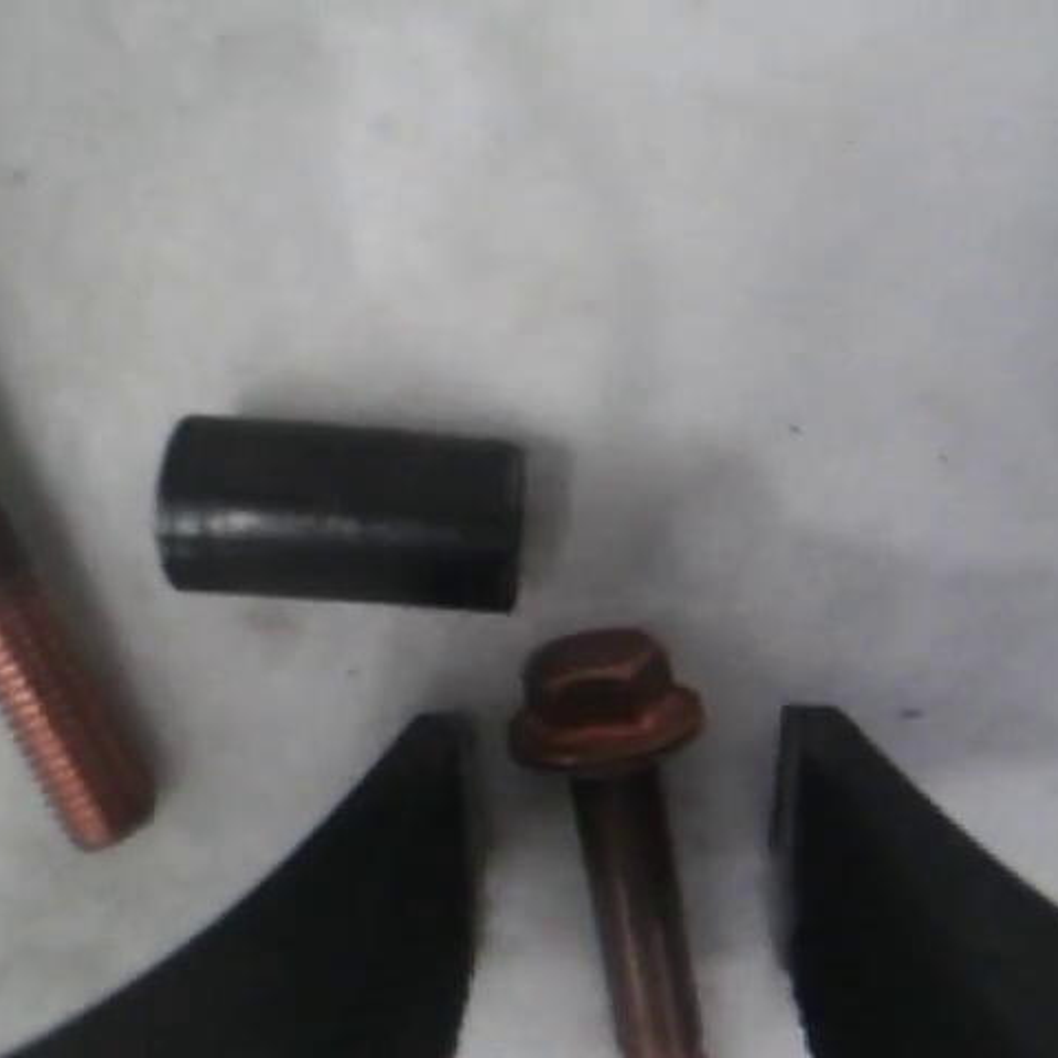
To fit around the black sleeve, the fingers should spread 0.016 metres.
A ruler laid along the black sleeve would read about 0.033 metres.
